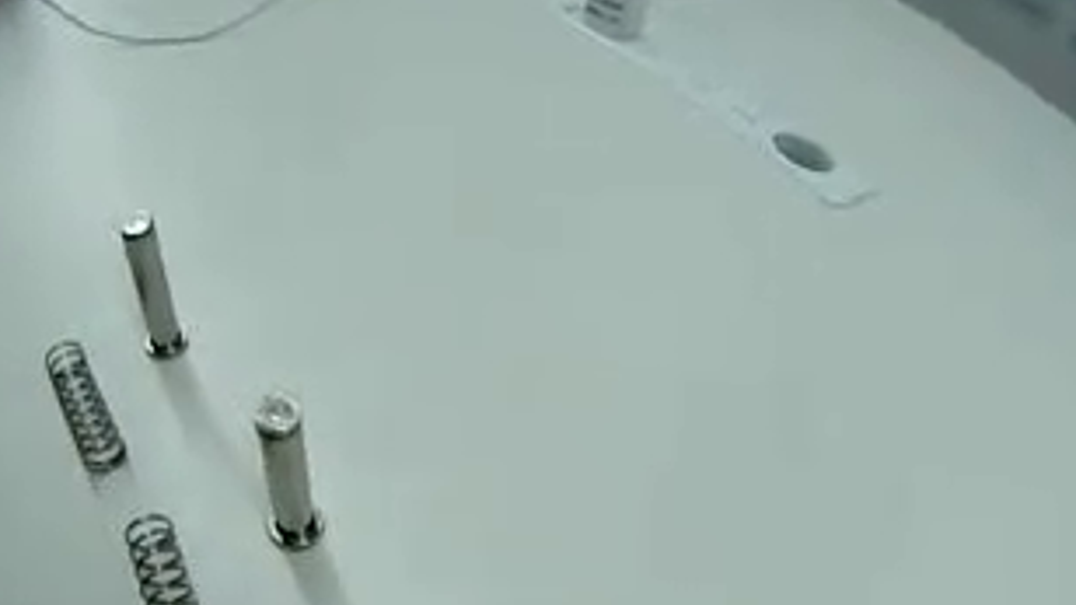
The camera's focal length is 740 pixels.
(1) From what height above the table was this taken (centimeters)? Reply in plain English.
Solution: The camera is at 20.2 cm.
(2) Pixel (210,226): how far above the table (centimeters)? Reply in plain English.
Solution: It's 0.0 cm up.
